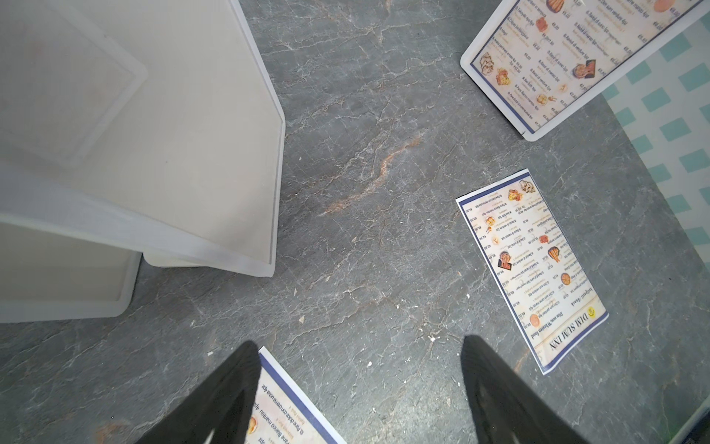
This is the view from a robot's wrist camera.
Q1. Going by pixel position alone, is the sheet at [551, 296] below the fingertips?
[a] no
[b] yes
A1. [a]

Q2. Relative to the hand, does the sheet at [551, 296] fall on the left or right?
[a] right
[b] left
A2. [a]

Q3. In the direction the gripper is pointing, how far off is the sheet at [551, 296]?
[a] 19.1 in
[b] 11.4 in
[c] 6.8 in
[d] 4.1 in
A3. [c]

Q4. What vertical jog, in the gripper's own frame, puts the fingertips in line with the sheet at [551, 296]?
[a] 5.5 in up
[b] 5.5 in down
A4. [b]

